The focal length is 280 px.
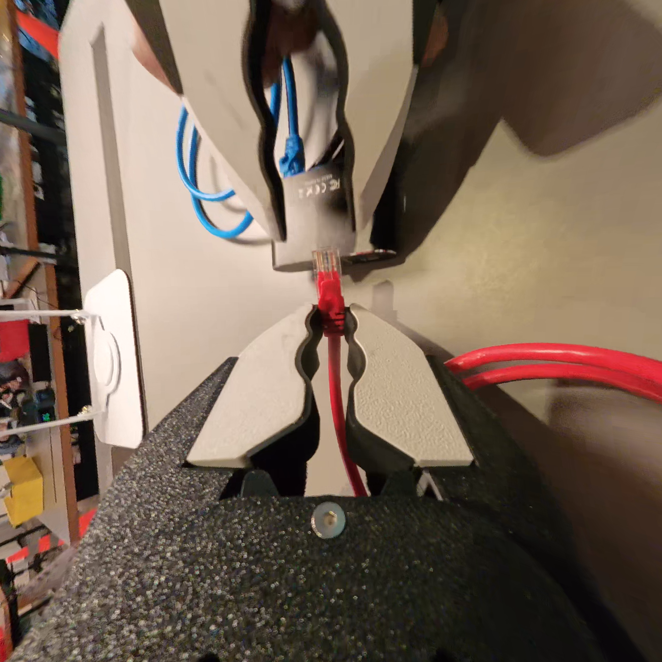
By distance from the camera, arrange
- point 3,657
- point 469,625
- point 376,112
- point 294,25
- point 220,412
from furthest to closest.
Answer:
point 3,657 > point 294,25 > point 376,112 > point 220,412 > point 469,625

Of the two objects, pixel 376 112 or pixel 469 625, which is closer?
pixel 469 625

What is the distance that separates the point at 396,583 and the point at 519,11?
205mm

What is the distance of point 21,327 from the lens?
1.336m

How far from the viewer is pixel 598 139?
0.107m

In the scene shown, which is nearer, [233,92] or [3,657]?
[233,92]

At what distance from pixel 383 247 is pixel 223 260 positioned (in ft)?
0.523

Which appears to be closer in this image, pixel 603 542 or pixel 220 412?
pixel 220 412

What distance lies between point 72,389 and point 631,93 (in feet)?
6.001

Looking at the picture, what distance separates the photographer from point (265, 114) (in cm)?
9.7

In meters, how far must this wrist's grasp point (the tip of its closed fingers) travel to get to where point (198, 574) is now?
0.113

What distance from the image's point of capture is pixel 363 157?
101mm

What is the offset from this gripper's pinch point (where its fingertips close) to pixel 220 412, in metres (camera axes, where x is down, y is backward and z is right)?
(0.032, 0.069, -0.029)

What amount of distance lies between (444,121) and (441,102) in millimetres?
10

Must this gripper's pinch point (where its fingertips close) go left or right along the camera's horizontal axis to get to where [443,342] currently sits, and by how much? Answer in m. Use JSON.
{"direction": "right", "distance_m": 0.058}

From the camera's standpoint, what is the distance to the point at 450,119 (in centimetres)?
13.7

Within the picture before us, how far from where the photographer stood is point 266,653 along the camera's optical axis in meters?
0.037

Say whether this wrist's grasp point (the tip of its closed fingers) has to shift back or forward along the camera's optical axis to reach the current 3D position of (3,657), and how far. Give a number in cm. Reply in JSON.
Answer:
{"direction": "forward", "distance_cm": 218.4}

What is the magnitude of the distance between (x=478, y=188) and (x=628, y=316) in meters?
0.079

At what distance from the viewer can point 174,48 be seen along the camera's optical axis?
84 millimetres

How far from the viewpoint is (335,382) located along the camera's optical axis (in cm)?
13.7

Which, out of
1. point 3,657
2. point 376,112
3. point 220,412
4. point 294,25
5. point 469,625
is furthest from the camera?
point 3,657

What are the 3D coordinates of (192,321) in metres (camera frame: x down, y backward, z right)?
(-0.009, -0.272, -0.135)

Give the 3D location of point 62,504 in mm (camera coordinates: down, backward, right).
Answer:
(739, -1179, -1138)

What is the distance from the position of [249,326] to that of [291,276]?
0.058 m

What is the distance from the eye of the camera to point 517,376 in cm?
10.8

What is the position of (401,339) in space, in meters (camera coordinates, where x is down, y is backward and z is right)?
(0.003, -0.102, 0.026)
